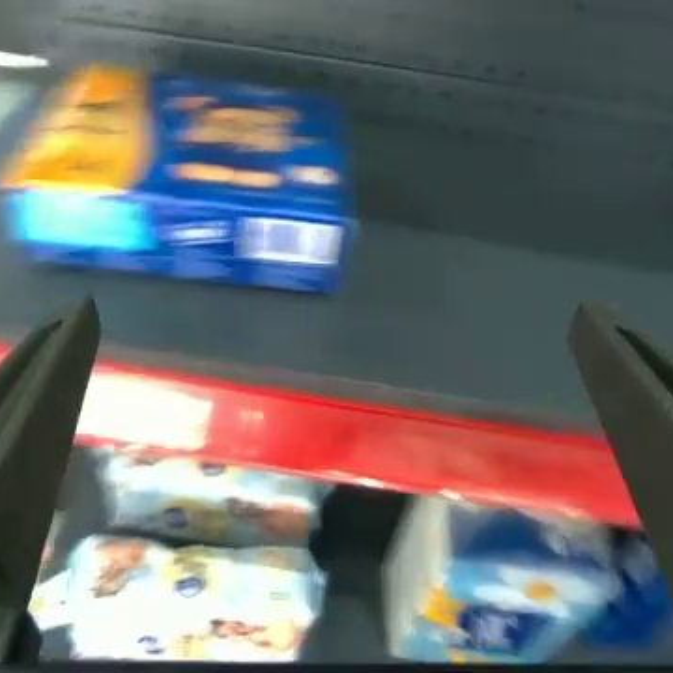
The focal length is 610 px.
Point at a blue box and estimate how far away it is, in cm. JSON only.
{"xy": [174, 178], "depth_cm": 29.1}
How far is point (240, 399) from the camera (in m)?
0.268
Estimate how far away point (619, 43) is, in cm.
43.4
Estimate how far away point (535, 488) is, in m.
0.273
